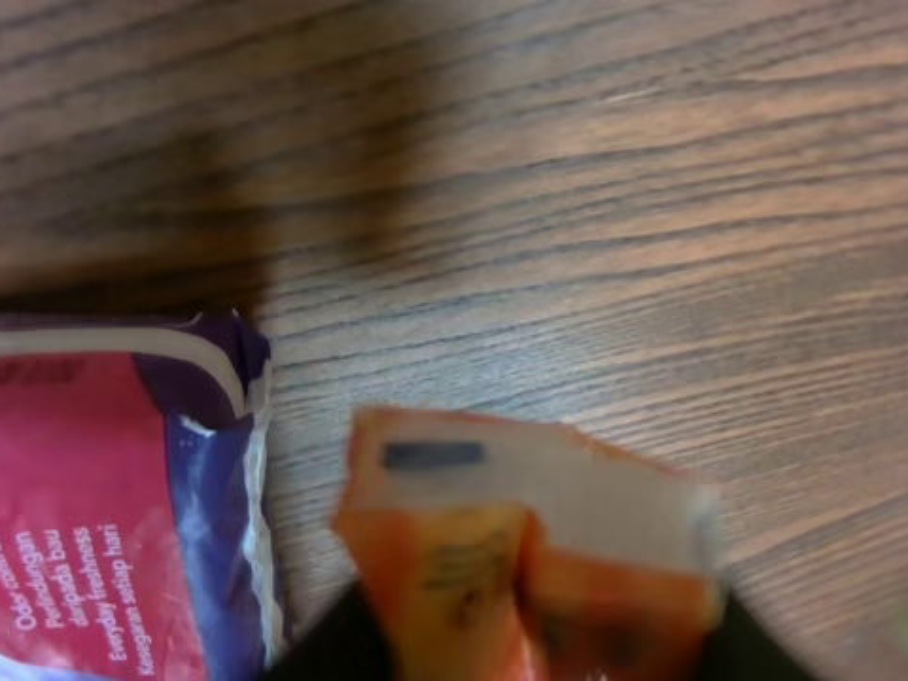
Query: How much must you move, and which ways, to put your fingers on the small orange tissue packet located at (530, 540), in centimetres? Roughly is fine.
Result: 0 cm to the right / 2 cm up / 1 cm back
